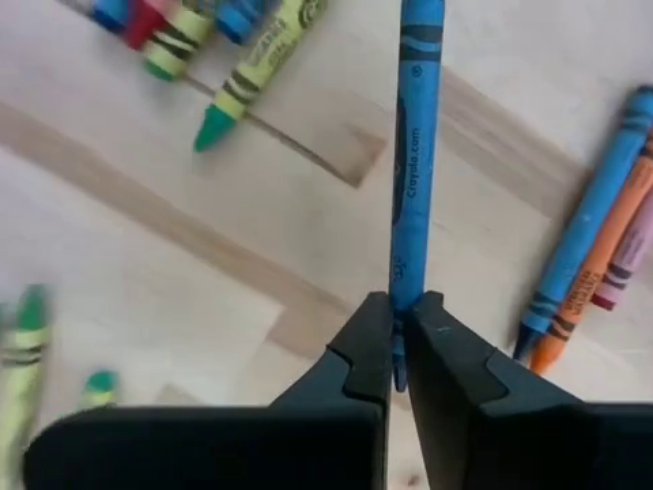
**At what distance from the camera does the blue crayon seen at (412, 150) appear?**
8.8 cm.

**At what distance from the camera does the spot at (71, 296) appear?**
14.4 cm.

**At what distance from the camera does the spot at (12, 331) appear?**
14.5 cm.

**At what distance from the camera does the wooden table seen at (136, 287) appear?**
14.3 cm.

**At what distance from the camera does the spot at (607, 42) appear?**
11.9 cm.

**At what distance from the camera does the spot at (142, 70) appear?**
12.7 cm.

